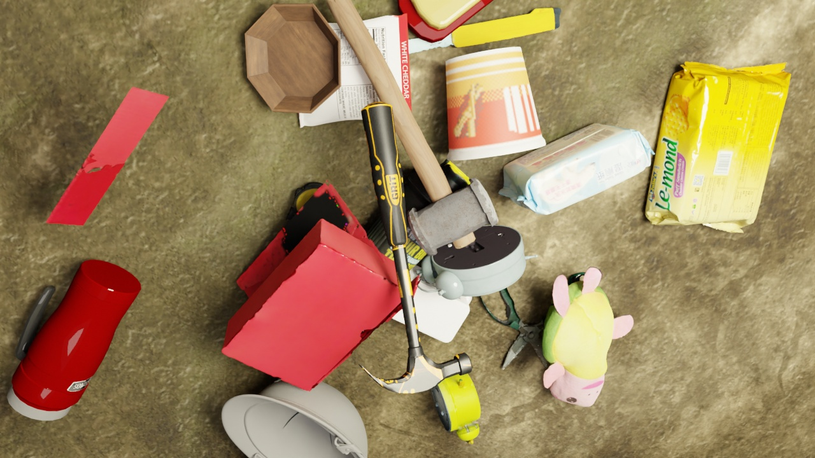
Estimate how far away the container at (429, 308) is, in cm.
83.1
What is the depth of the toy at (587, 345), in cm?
85.3
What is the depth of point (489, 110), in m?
0.672
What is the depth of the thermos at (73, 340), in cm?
74.7
